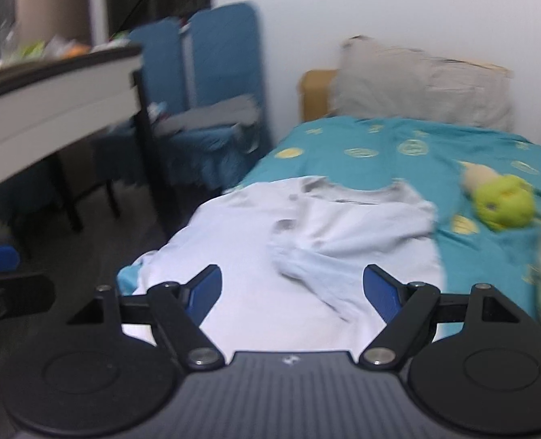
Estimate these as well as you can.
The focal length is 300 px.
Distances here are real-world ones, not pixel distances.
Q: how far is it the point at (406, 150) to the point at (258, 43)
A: roughly 87.5 cm
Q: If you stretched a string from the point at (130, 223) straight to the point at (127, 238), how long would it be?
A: roughly 12.5 cm
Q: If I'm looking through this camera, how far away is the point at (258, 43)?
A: roughly 119.1 cm
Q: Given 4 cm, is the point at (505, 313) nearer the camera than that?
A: no
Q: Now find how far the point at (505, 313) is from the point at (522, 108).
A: roughly 138.5 cm
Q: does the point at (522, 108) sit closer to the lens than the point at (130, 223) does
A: yes
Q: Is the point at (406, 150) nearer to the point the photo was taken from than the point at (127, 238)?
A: yes
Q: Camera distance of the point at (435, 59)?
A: roughly 87.8 cm
